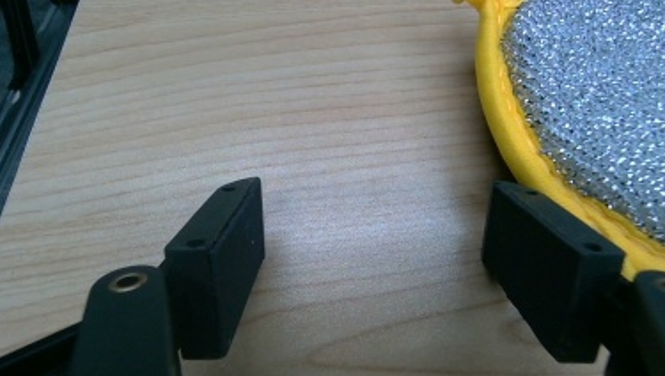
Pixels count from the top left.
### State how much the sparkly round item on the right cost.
Can't tell from the photo

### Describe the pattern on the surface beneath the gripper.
Pale wood grain lines

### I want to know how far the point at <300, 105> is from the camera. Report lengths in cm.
Looks like 13.6 cm.

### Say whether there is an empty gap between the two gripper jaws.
Yes, there is an empty gap between the jaws.

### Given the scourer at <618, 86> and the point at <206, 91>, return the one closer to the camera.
Going with the scourer at <618, 86>.

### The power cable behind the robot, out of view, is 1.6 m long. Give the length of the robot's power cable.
1.6 m

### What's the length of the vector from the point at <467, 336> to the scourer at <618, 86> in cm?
Looks like 8.3 cm.

